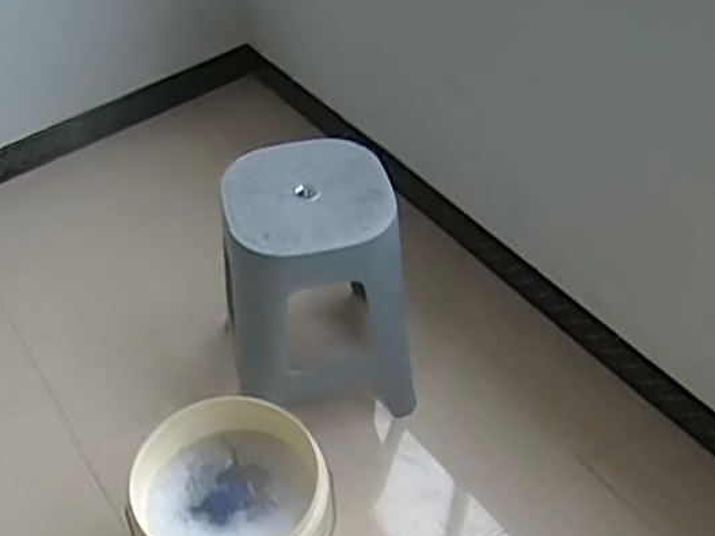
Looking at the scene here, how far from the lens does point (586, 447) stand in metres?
1.574

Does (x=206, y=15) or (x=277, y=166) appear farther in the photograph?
(x=206, y=15)

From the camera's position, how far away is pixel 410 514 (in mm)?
1514

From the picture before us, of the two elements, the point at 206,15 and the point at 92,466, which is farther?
the point at 206,15

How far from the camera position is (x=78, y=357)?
1.819 meters

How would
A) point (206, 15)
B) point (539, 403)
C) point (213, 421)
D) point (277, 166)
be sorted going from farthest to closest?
point (206, 15)
point (539, 403)
point (277, 166)
point (213, 421)

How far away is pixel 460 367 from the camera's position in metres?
1.719

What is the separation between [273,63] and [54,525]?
5.271 feet

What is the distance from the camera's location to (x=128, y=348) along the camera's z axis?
6.021 feet

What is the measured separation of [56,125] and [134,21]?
15.42 inches

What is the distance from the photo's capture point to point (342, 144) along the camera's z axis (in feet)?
4.969

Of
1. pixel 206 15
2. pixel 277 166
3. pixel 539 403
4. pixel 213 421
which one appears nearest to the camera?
pixel 213 421

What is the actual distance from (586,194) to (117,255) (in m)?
1.182

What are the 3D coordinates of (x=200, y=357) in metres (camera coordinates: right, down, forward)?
(-0.351, 0.200, 1.780)

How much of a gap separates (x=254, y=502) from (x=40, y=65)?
5.460 ft

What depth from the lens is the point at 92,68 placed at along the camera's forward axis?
2.441 meters

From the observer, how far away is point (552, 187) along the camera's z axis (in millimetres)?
1798

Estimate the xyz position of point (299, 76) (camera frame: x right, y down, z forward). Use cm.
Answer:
(-18.5, -59.4, 257.5)

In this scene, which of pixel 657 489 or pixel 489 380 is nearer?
pixel 657 489

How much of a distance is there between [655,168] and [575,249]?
224 millimetres

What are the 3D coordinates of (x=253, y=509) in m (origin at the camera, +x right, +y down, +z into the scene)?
(-0.164, 0.380, 1.243)

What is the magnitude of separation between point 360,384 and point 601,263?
585 mm

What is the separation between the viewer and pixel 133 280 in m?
2.045
